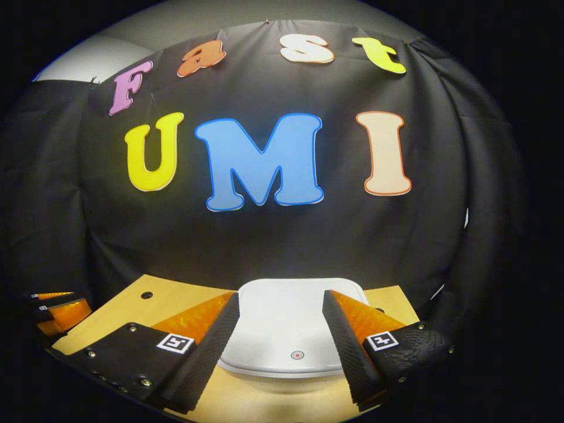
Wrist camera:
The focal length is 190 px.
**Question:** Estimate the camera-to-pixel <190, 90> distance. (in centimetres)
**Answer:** 43.4

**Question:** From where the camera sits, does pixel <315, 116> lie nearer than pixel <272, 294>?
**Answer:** nope

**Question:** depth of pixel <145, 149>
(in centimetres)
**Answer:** 48.7

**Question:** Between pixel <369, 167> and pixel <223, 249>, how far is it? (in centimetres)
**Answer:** 53.6

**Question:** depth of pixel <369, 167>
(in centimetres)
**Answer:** 50.6

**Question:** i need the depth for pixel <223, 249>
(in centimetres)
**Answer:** 57.6

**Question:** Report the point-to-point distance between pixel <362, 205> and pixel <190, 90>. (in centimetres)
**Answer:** 69.1

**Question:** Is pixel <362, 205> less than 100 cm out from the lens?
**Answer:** yep

